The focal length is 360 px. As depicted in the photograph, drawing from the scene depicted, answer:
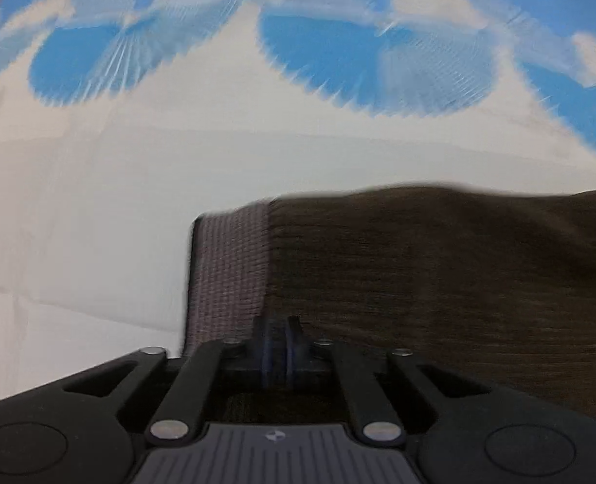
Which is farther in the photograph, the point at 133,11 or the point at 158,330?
the point at 133,11

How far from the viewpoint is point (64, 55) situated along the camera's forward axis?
0.313m

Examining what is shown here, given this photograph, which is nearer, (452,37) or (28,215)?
(28,215)

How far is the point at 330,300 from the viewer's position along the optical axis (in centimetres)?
18.5

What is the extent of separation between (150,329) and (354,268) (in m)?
0.131

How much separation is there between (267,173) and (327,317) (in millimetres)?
121

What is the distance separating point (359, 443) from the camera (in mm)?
60

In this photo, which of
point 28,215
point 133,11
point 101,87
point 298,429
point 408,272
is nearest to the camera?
point 298,429

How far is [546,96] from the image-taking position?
0.309 meters

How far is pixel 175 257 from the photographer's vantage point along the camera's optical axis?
0.230 m

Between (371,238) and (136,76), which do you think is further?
(136,76)

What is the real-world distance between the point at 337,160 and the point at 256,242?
110 millimetres

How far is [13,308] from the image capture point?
0.204m

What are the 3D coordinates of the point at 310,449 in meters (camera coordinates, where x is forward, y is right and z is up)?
(0.058, 0.003, -0.038)

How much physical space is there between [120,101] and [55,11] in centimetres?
30.0

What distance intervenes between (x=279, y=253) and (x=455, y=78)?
265 mm

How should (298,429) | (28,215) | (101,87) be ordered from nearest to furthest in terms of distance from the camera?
1. (298,429)
2. (28,215)
3. (101,87)

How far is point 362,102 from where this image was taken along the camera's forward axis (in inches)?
11.20

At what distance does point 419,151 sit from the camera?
268 millimetres

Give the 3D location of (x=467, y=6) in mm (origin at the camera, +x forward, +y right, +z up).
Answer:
(367, 233, 314)

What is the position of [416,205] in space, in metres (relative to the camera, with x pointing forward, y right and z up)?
(0.210, 0.072, 0.022)

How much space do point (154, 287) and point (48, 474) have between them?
18.8cm

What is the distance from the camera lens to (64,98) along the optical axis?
0.932ft
